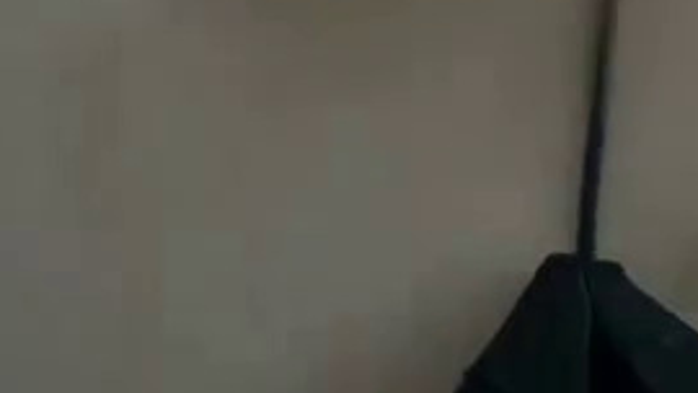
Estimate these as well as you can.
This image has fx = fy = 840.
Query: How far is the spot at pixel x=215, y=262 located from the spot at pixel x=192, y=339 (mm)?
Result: Around 9 millimeters.
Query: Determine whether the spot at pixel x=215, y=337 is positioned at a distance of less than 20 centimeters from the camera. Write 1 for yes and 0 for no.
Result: 1
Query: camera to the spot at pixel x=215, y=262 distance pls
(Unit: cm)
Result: Around 9.9 centimeters.
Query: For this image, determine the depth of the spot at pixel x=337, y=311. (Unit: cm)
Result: Around 9.6 centimeters.
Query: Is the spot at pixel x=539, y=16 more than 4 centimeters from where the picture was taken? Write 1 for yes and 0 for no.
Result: 1
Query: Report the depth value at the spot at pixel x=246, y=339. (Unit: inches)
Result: Around 3.8 inches.
